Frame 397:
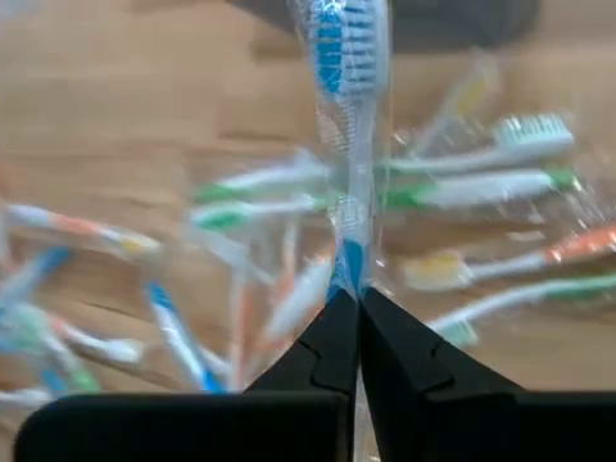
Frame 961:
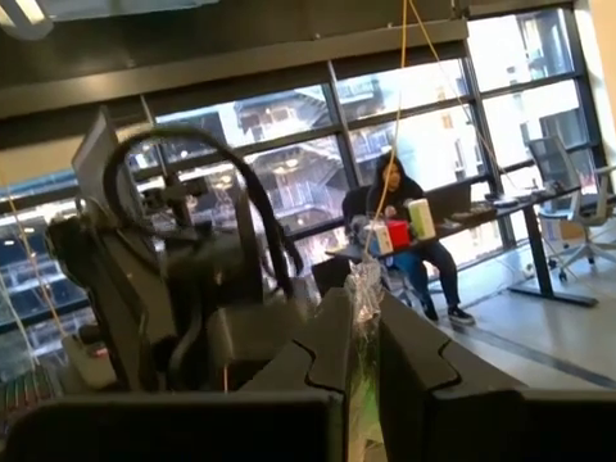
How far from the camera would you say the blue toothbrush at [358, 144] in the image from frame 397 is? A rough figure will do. 10 cm
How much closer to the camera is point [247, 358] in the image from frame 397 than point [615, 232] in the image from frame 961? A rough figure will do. 360 cm
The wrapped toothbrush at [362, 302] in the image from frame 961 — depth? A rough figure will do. 9 cm
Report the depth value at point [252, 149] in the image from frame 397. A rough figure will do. 26 cm
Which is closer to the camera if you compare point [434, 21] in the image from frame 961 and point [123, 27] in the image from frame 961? point [123, 27] in the image from frame 961
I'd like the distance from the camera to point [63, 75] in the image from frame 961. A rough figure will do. 300 cm
